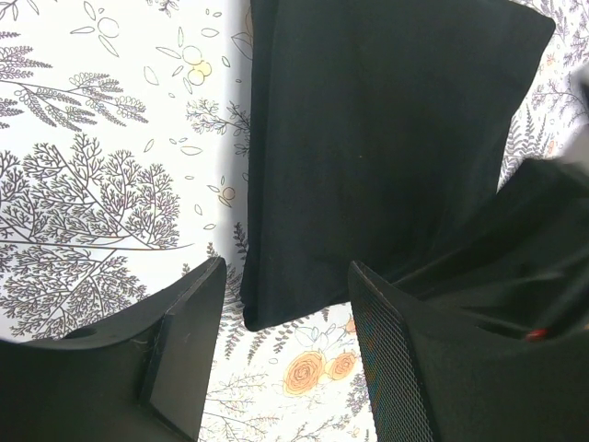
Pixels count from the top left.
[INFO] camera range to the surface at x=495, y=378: 1.9 inches
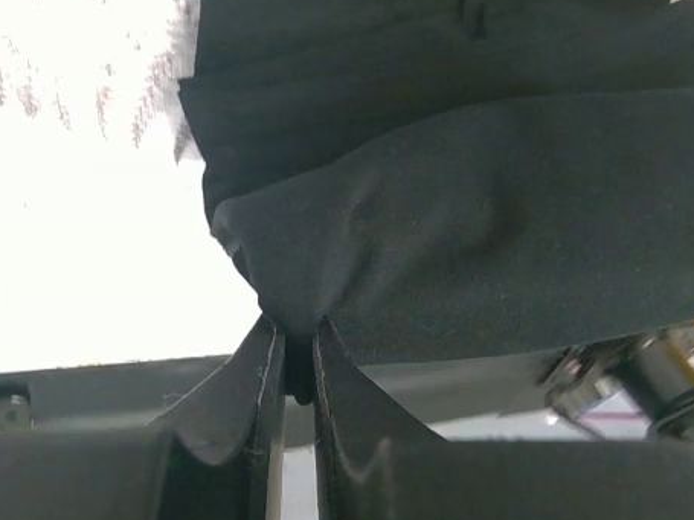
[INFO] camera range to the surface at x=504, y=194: 7.5 inches
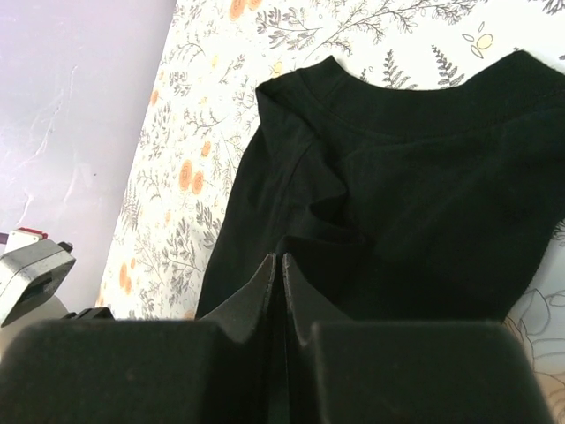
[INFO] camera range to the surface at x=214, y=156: 14.6 inches
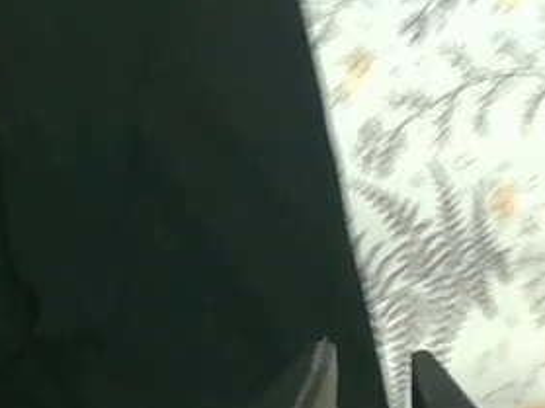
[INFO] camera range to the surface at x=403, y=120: 12.7 inches
